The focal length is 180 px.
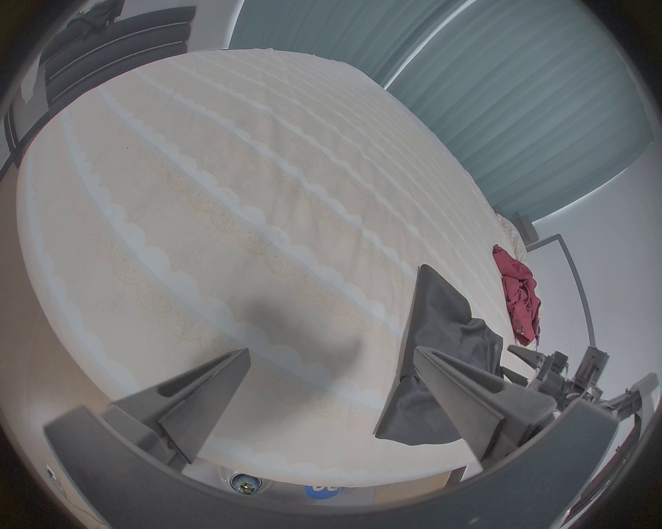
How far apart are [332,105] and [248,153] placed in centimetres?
26.9

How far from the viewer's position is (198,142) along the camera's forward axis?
0.130 metres

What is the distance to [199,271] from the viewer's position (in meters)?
0.103

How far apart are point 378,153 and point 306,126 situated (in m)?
0.148

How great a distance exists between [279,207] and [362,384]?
0.559 ft

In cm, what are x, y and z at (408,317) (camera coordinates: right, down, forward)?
(8.8, 5.9, 18.6)

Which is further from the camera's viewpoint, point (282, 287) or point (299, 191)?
point (299, 191)

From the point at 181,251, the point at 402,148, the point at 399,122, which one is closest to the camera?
the point at 181,251

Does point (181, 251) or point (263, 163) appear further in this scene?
point (263, 163)

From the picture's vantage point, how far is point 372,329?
15.7 centimetres

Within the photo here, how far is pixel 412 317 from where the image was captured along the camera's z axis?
0.183 meters

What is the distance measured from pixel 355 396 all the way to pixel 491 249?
727mm

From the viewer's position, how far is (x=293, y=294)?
133 mm

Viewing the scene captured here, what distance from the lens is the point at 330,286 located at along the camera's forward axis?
0.497 ft

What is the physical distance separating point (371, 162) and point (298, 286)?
0.246m

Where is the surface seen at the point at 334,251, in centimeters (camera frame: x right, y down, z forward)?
(0.4, -1.2, 16.7)

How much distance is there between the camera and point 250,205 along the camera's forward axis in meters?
0.140

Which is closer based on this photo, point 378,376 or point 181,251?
point 181,251

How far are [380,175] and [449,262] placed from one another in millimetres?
195

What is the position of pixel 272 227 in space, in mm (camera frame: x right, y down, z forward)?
(-49, -31, 144)

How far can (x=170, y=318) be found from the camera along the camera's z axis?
0.274 feet

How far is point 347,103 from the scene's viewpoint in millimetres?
338

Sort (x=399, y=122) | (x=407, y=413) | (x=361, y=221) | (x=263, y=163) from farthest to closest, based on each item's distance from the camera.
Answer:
(x=399, y=122)
(x=361, y=221)
(x=263, y=163)
(x=407, y=413)
